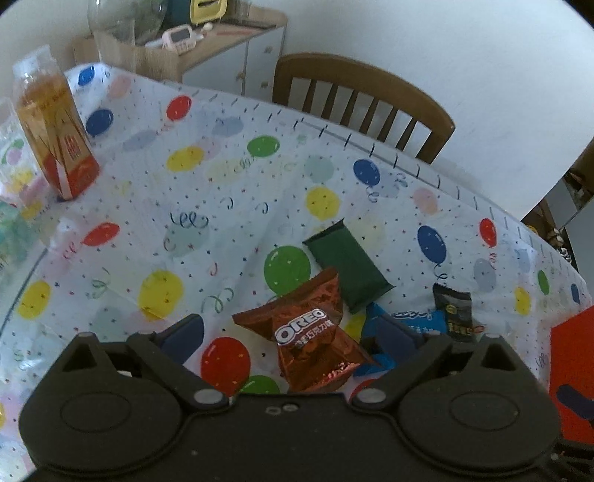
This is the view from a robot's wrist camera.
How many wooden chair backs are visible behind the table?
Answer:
One chair back
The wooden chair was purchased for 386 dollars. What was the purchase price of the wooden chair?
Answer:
386 dollars
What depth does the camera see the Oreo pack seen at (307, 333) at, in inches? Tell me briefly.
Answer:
It's 6.8 in away.
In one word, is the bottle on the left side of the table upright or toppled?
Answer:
Upright
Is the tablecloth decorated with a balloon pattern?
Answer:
Yes, the tablecloth is decorated with balloons.
